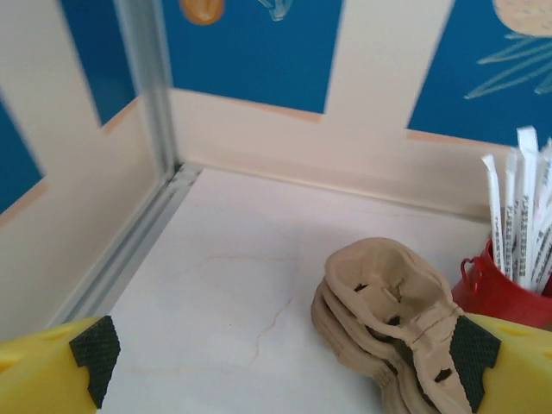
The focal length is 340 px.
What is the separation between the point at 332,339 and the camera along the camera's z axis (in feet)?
1.09

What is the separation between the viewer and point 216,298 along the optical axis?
423mm

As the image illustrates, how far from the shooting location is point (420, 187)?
568 mm

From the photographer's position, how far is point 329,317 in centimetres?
33.3

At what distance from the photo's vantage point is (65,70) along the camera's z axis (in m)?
0.37

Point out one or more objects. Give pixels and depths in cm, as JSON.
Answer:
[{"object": "carriers", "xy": [397, 319], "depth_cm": 33.5}]

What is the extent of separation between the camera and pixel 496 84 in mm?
437

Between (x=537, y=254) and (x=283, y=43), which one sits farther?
(x=283, y=43)

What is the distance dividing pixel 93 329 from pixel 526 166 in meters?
0.39

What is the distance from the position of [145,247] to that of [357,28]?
1.354 ft

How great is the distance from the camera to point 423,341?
279 mm

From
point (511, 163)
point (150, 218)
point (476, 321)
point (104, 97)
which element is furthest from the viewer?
point (150, 218)

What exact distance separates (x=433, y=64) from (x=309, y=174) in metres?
0.26

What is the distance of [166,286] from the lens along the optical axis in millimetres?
431

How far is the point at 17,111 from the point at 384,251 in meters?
0.39

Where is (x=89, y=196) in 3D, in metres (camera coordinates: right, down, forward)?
(-0.253, -0.014, 0.455)

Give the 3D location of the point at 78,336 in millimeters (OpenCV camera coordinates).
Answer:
(-46, 30, 78)

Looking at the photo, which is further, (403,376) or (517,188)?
(517,188)
